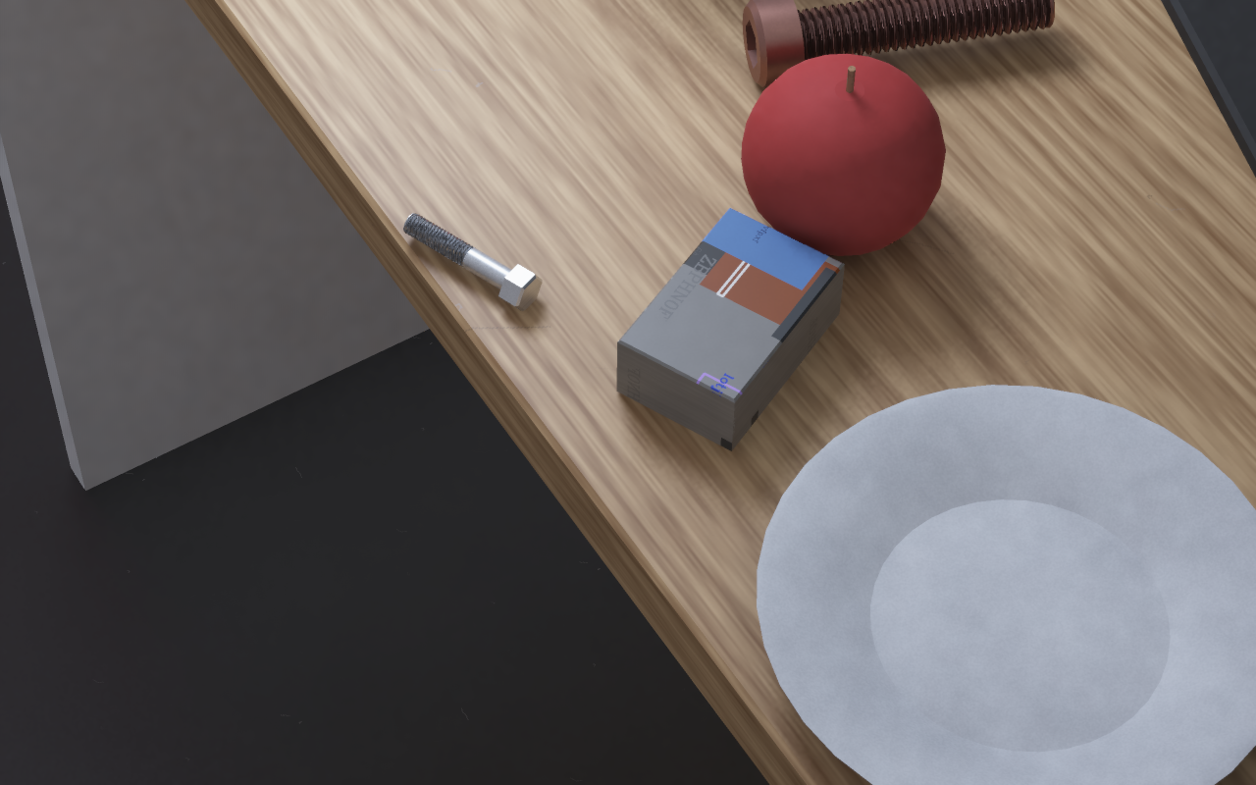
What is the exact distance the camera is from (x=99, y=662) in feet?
5.424

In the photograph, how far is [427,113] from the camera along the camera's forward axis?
1028mm

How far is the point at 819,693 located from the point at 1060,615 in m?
0.084

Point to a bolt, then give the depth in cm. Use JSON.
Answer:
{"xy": [477, 262], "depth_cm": 97.5}

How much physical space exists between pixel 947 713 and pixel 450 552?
0.848m

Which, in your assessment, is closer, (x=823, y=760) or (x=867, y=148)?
(x=823, y=760)

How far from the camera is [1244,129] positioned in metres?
1.015

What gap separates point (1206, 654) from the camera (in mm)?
884

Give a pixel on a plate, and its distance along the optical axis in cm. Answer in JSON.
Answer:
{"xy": [1016, 596], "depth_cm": 90.3}

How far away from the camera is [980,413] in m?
0.931

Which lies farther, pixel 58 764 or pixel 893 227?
pixel 58 764

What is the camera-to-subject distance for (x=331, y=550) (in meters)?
1.701

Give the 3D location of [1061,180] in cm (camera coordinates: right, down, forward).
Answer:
(15.0, -7.4, 101.2)

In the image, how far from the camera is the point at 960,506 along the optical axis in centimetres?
92.3

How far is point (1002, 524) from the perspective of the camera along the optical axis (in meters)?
0.919

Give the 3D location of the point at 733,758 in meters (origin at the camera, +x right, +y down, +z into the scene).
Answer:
(0.058, 0.203, 1.620)

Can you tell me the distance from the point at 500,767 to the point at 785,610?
2.469ft

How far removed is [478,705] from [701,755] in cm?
12.8

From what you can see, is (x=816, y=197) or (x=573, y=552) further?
(x=573, y=552)
